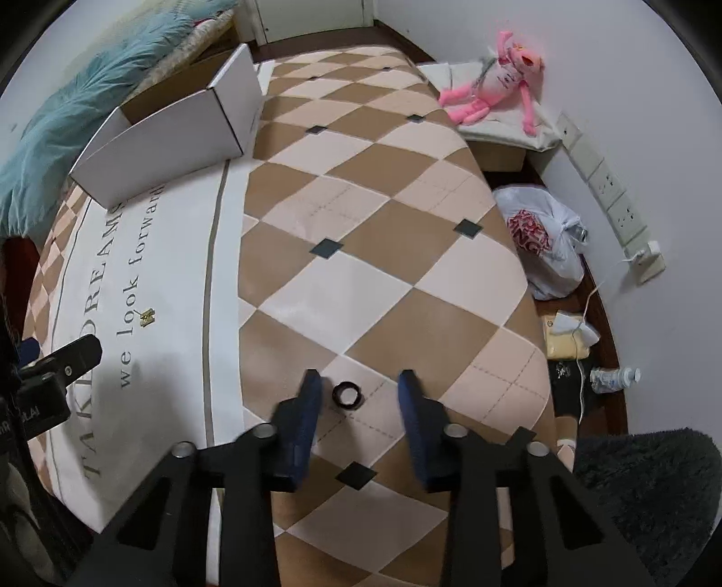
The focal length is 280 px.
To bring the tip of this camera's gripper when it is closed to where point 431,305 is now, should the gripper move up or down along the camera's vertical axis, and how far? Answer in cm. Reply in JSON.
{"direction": "up", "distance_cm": 3.8}

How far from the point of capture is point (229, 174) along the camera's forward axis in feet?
0.607

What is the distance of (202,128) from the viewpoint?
15.3 cm

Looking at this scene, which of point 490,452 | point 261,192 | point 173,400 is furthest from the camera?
point 261,192

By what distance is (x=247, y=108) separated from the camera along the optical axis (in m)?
0.186

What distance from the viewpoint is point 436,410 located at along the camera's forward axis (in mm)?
89

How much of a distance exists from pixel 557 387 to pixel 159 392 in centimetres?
68.5

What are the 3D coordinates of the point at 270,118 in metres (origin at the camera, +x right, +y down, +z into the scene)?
(-0.083, -0.177, 0.208)

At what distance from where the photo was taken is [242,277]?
0.502 feet

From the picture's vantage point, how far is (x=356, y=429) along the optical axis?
123mm

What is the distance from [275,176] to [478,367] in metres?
0.180

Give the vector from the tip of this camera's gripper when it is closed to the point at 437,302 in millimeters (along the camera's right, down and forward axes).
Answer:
(39, -39, 11)

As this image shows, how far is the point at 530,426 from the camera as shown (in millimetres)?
115

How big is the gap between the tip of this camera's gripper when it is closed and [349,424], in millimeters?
20

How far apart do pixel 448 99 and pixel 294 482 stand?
826 mm

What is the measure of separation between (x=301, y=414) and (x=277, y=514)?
0.079 m

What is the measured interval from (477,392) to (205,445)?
14.7 centimetres

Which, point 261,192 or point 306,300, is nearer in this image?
point 306,300

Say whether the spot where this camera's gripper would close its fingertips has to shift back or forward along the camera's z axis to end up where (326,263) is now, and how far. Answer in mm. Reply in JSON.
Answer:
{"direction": "forward", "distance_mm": 23}

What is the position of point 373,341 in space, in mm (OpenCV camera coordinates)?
(7, 17, 136)

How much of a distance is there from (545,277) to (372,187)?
1.775 feet

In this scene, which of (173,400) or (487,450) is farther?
(173,400)

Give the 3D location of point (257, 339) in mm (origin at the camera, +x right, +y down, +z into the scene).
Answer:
(-54, 17, 141)

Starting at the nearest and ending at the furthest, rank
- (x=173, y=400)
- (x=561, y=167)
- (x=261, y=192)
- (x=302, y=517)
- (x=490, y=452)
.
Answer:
(x=490, y=452) < (x=302, y=517) < (x=173, y=400) < (x=261, y=192) < (x=561, y=167)

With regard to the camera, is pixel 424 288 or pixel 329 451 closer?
pixel 329 451

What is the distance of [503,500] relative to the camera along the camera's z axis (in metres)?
0.103

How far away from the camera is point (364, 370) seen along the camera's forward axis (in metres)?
0.132
